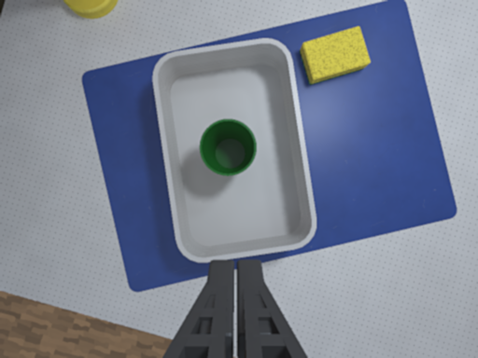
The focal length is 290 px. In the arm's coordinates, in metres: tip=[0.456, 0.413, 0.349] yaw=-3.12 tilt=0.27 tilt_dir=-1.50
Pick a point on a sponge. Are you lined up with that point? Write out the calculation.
Sponge: pixel (334, 55)
Going straight down, the gripper lands at: (238, 202)
Gap right in the image ~ 0.145 m
Gap up in the image ~ 0.226 m
Image right, in the arm's axes = (cos(yaw), sin(yaw)) = (cos(-3.12), sin(-3.12)) = (-1.000, -0.022)
Image up, in the arm's axes = (-sin(yaw), cos(yaw)) = (0.022, -1.000)
Move = gap right * image right + gap up * image up = 0.145 * (-1.000, -0.022) + 0.226 * (0.022, -1.000) = (-0.140, -0.229) m
Target = tip + move = (0.456, 0.413) + (-0.140, -0.229) = (0.316, 0.184) m
Length of the move = sqrt((-0.140)**2 + (-0.229)**2) = 0.268 m
Lined up (within 0.02 m)? 0.268 >= 0.02, so no
